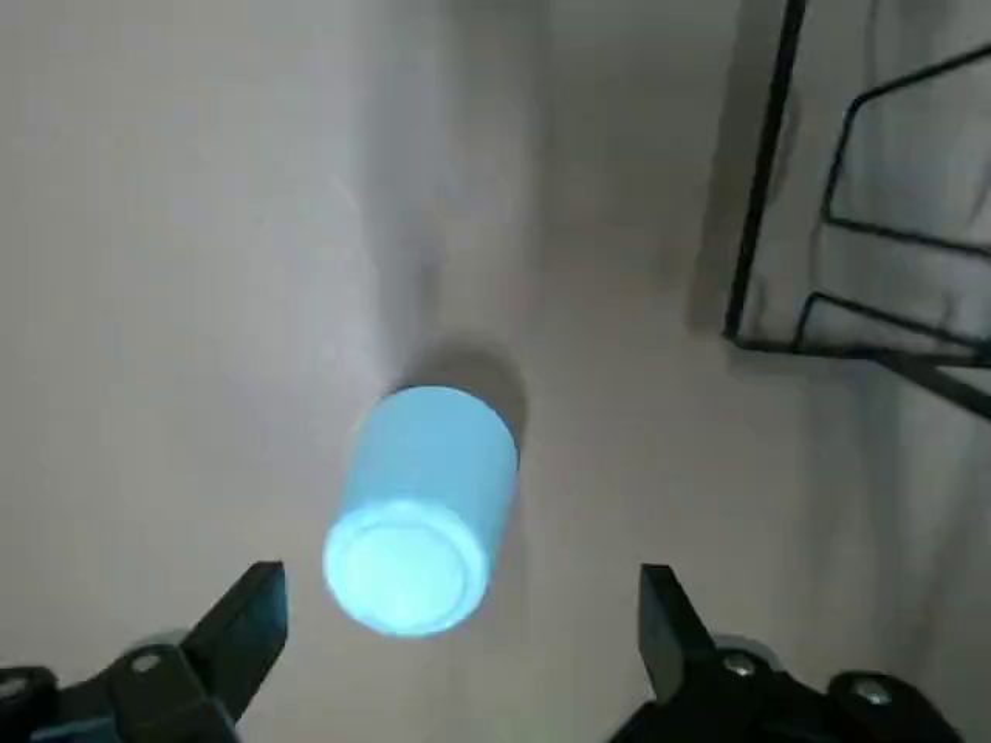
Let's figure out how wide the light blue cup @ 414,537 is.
5.5 cm
